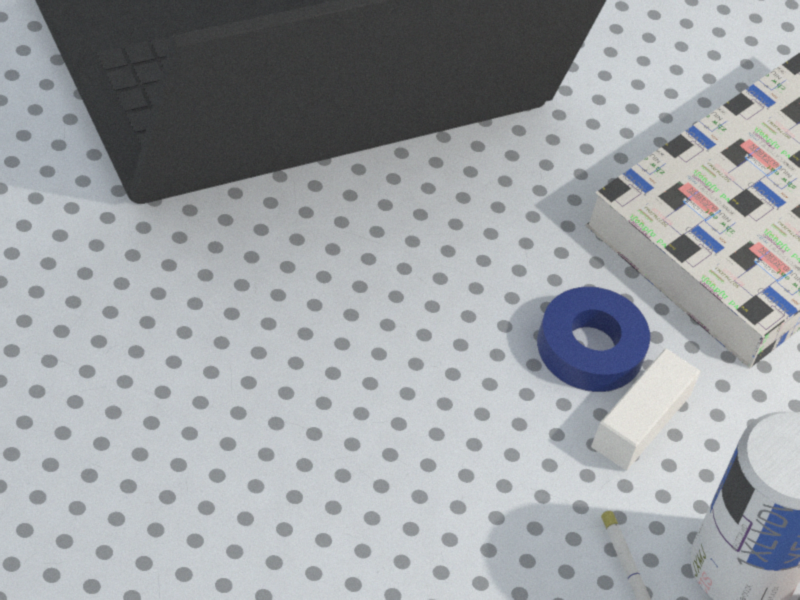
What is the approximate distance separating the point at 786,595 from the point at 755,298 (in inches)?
8.18

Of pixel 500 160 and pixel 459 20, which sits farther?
pixel 500 160

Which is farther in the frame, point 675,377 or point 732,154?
point 732,154

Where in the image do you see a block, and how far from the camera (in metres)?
[645,409], 1.489 metres

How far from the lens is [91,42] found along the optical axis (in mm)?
1630

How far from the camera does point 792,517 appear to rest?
1357mm

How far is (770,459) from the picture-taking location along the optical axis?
1.363 meters

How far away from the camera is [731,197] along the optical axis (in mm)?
1598

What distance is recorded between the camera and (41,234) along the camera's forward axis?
60.65 inches

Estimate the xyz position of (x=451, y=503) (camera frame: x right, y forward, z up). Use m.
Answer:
(0.031, 1.461, -0.122)

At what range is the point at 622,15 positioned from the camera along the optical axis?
1736 millimetres

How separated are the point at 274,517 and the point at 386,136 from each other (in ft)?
0.990

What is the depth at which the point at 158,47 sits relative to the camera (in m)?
1.635

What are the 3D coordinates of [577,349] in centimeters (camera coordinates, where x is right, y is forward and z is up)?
(11.0, 152.2, -3.1)

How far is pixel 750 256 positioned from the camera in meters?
1.569

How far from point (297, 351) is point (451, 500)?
13.9 cm

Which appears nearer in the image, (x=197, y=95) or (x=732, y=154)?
(x=197, y=95)

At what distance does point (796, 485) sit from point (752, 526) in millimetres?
39

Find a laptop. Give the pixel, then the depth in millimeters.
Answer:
(299, 77), 1488 millimeters
